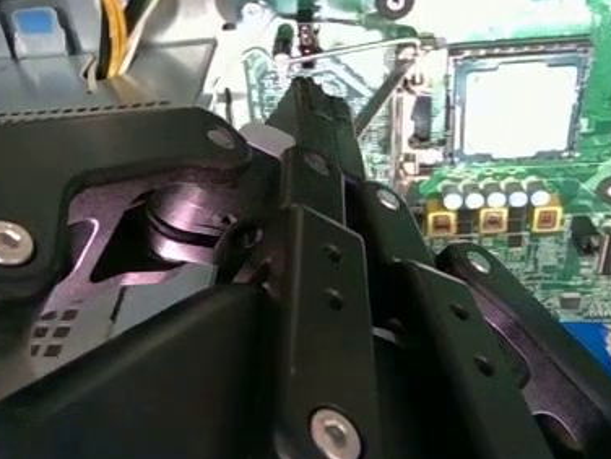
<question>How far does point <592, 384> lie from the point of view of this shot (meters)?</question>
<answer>The depth is 0.104 m.</answer>
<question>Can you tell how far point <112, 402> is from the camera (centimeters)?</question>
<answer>Around 6.4 cm.</answer>
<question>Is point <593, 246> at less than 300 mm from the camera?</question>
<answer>Yes.</answer>
